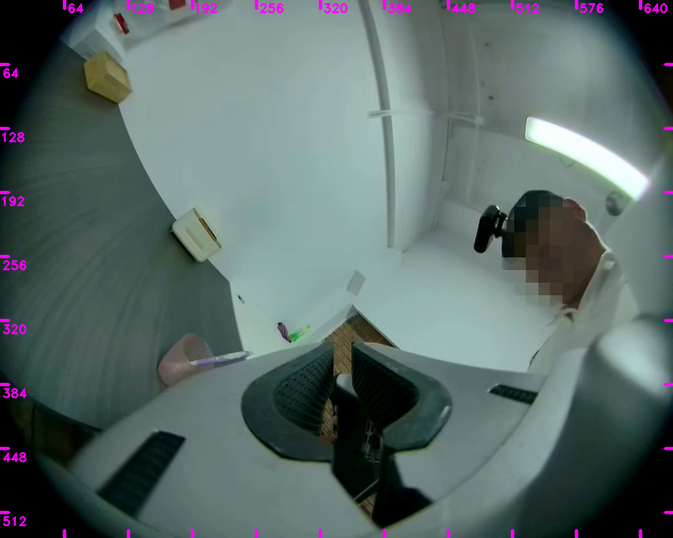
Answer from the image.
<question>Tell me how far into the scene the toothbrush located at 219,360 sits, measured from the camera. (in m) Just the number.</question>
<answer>0.203</answer>
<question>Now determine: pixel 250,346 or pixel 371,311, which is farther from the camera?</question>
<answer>pixel 371,311</answer>
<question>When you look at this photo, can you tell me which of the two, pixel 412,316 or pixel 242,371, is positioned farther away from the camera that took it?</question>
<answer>pixel 412,316</answer>
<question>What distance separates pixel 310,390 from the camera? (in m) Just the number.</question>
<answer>0.081</answer>
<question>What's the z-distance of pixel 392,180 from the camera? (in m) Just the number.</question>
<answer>1.036</answer>
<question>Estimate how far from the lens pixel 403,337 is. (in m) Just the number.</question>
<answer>1.109</answer>
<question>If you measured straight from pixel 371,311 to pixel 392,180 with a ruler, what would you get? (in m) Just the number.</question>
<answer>1.049</answer>
